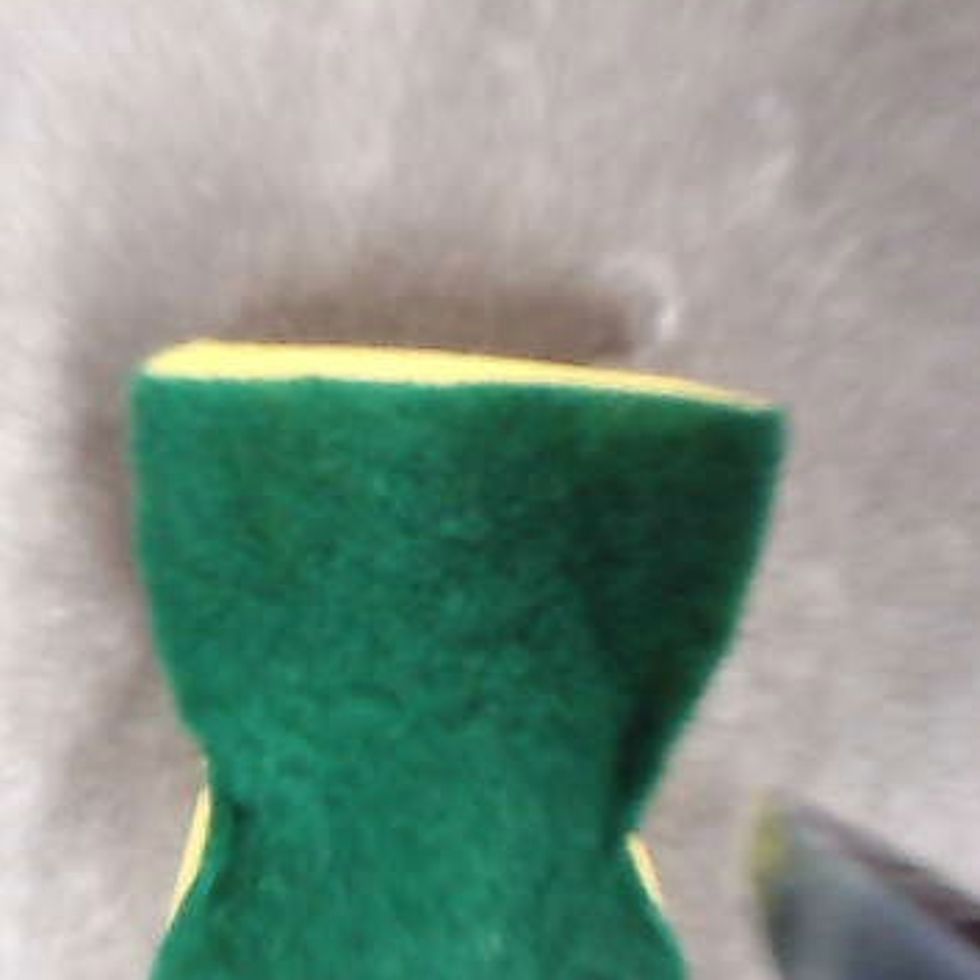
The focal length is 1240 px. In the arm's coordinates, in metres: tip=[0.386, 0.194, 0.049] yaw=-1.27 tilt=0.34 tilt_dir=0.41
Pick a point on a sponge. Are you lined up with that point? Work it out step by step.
Sponge: pixel (447, 577)
Going straight down, the gripper lands at: (328, 816)
Offset right in the picture ≈ 0.012 m
Offset up in the picture ≈ 0.027 m
Picture right, in the arm's axes = (cos(yaw), sin(yaw)) = (cos(-1.27), sin(-1.27)) = (0.296, -0.955)
Picture up, in the arm's axes = (-sin(yaw), cos(yaw)) = (0.955, 0.296)
Move = offset right × picture right + offset up × picture up = 0.012 × (0.296, -0.955) + 0.027 × (0.955, 0.296) = (0.029, -0.003) m
Target = tip + move = (0.386, 0.194) + (0.029, -0.003) = (0.415, 0.191) m
Distance to move = √(0.029² + (-0.003)²) = 0.029 m
Lined up (within 0.02 m)? 0.029 ≥ 0.02, so no
